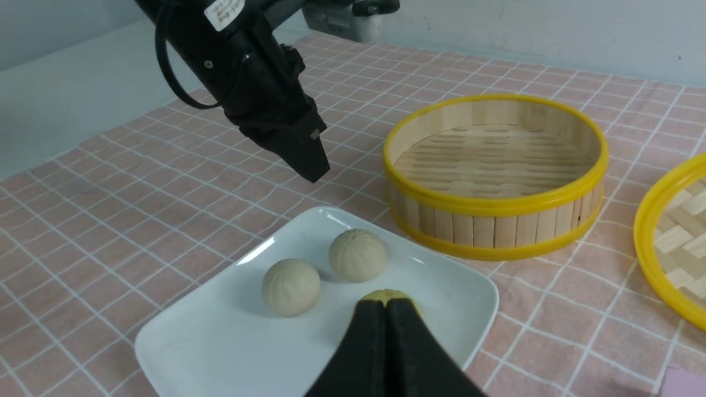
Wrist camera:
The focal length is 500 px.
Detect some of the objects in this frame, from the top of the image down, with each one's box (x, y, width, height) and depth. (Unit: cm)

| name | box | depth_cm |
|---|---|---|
| round bamboo basket | [383, 94, 226, 167] | 53.1 |
| yellow woven basket lid | [634, 154, 72, 176] | 46.1 |
| white tray | [135, 207, 364, 190] | 43.9 |
| beige ball | [329, 229, 58, 53] | 44.9 |
| beige ball | [261, 259, 59, 57] | 42.8 |

